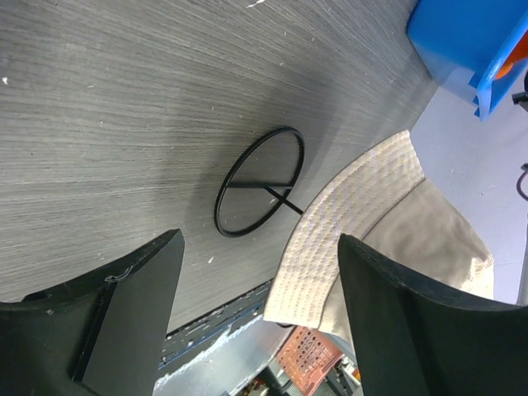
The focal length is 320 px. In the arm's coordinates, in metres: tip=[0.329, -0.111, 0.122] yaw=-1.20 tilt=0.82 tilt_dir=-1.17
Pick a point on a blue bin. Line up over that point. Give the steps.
Blue bin: pixel (463, 39)
Where the gripper would land: (126, 131)
Error right in the image ~ 0.376 m
Error up in the image ~ -0.030 m (measured in the arm's xy plane; from this camera angle, the point appears above the landing spot)
Image right, in the arm's axes = (cos(yaw), sin(yaw)) = (cos(-1.20), sin(-1.20)) = (0.362, -0.932)
Image up, in the arm's axes = (-sin(yaw), cos(yaw)) = (0.932, 0.362)
Move = error right * image right + error up * image up = 0.376 * (0.362, -0.932) + (-0.030) * (0.932, 0.362) = (0.108, -0.361) m
Target = tip + move = (0.329, -0.111) + (0.108, -0.361) = (0.437, -0.472) m
Length of the move = sqrt(0.108**2 + (-0.361)**2) = 0.377 m
Lined up already (within 0.02 m)? 0.377 >= 0.02, so no
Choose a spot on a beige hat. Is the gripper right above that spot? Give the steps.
Beige hat: pixel (380, 201)
Where the gripper would land: (126, 131)
Error right in the image ~ 0.124 m
Error up in the image ~ -0.068 m
Image right, in the arm's axes = (cos(yaw), sin(yaw)) = (cos(-1.20), sin(-1.20)) = (0.362, -0.932)
Image up, in the arm's axes = (-sin(yaw), cos(yaw)) = (0.932, 0.362)
Move = error right * image right + error up * image up = 0.124 * (0.362, -0.932) + (-0.068) * (0.932, 0.362) = (-0.018, -0.140) m
Target = tip + move = (0.329, -0.111) + (-0.018, -0.140) = (0.311, -0.251) m
Length of the move = sqrt((-0.018)**2 + (-0.140)**2) = 0.141 m
Lined up (within 0.02 m)? 0.141 >= 0.02, so no
